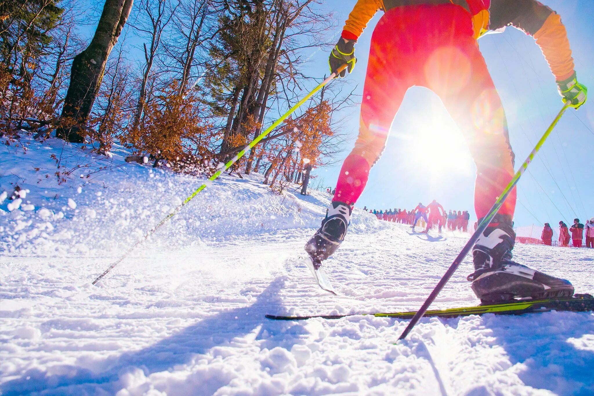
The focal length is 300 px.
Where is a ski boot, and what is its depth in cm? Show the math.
Location: (507, 271)
Opposite edges: (475, 244), (568, 296)
Span in the image = √((568 − 475)² + (296 − 244)²) = 107 px
Actual span ≈ 25.5 cm
Depth = focal length × actual span ÷ span in the image = 300 × 25.5 ÷ 107 = 71.5 cm
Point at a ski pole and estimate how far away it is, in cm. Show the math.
Location: (223, 169)
Opposite edges: (92, 283), (345, 64)
Span in the image = √((345 − 92)² + (283 − 64)²) = 335 px
Actual span ≈ 136.8 cm
Depth = focal length × actual span ÷ span in the image = 300 × 136.8 ÷ 335 = 122.5 cm
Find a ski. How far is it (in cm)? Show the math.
Location: (319, 275)
Opposite edges: (305, 257), (334, 294)
Span in the image = √((334 − 305)² + (294 − 257)²) = 47 px
Actual span ≈ 14.5 cm
Depth = focal length × actual span ÷ span in the image = 300 × 14.5 ÷ 47 = 92.6 cm
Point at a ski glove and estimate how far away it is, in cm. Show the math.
Location: (342, 57)
Opposite edges: (337, 78), (349, 40)
Span in the image = √((349 − 337)² + (78 − 40)²) = 40 px
Actual span ≈ 14.3 cm
Depth = focal length × actual span ÷ span in the image = 300 × 14.3 ÷ 40 = 107.2 cm
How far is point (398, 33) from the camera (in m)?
0.914
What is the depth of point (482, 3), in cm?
85.1
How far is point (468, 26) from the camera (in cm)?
84.3
